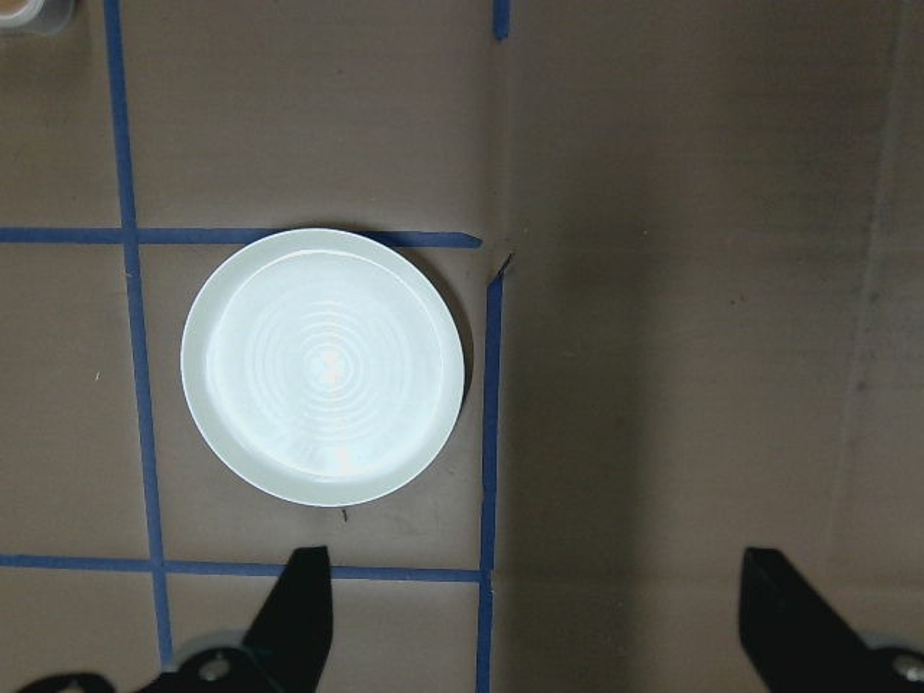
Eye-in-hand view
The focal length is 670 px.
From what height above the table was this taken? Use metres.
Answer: 0.43 meters.
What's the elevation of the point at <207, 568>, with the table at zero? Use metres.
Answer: 0.00 meters.
